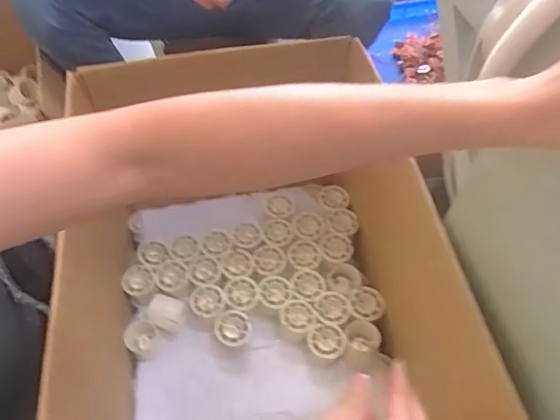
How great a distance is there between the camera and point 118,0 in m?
0.917

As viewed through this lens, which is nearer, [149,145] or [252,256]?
[149,145]

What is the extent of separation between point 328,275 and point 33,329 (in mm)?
489

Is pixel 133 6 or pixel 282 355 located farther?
pixel 133 6

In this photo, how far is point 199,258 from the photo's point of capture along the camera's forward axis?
856mm

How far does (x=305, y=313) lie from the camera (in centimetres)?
81.3

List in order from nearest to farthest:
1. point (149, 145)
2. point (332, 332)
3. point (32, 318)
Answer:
point (149, 145)
point (32, 318)
point (332, 332)

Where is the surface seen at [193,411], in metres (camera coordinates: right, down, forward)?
(-0.131, 0.307, 0.766)

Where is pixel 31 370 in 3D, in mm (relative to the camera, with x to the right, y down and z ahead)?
(-249, 161, 497)

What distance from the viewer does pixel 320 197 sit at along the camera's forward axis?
95.2 cm

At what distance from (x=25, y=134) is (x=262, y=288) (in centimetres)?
57.8

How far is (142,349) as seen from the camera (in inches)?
31.69

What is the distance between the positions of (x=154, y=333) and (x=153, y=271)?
101mm

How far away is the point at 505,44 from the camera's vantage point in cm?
37.4

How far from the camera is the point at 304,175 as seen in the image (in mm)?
344

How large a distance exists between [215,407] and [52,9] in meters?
0.703

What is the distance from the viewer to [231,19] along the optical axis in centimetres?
94.4

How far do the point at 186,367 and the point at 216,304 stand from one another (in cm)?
11.1

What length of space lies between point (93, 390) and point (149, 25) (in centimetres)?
67.3

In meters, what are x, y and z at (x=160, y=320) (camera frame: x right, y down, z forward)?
(-0.192, 0.177, 0.808)

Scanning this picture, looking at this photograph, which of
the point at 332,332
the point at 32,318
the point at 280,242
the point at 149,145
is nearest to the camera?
the point at 149,145

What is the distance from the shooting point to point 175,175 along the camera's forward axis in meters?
0.332
